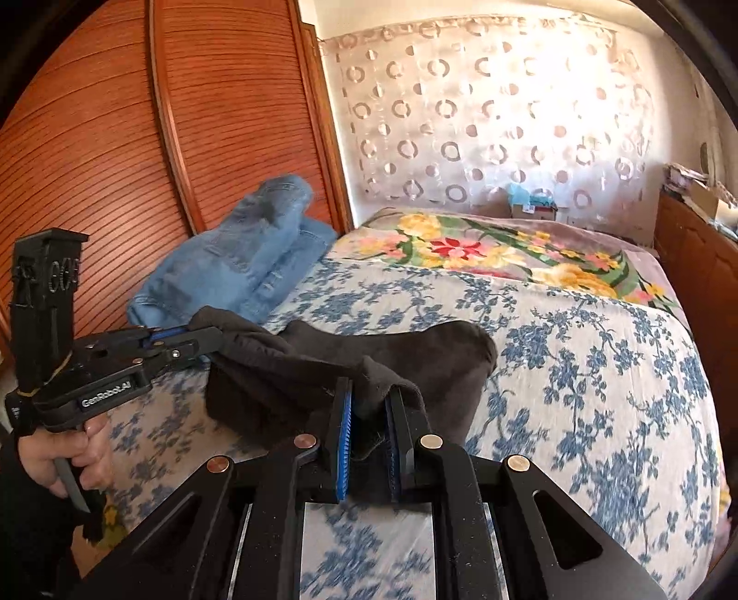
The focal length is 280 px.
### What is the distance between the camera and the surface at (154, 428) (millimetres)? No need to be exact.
It's about 228 millimeters away.

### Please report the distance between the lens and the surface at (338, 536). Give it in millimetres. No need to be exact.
Approximately 142 millimeters.

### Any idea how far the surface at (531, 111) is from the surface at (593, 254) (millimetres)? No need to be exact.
Around 1098 millimeters, point to point.

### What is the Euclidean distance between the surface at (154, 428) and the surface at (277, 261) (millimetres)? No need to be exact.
252 millimeters or so.

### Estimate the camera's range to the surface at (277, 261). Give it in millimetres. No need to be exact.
It's about 344 millimeters away.

